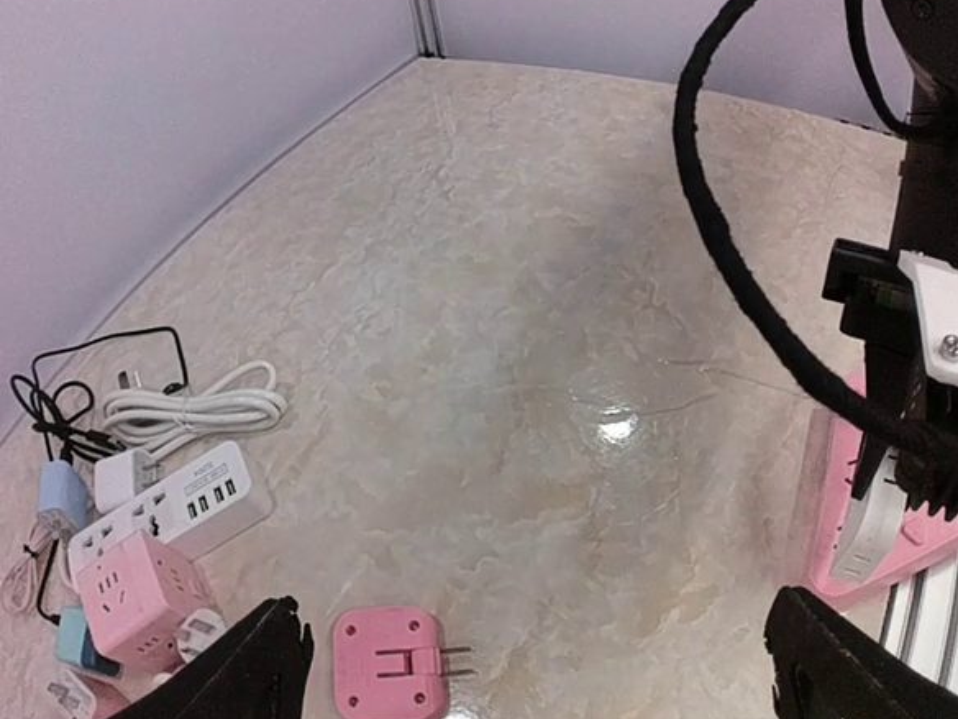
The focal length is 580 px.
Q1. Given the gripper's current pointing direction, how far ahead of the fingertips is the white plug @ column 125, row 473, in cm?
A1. 19.8 cm.

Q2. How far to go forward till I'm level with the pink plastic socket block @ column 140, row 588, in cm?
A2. 10.5 cm.

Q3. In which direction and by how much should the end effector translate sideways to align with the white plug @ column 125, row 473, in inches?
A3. 11.1 in to the left.

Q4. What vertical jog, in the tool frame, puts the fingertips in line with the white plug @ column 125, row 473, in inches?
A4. 5.5 in down.

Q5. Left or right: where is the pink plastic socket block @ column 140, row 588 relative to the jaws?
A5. Left.

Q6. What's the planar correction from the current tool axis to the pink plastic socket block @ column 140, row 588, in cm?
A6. 21.4 cm to the left / 14.4 cm down.

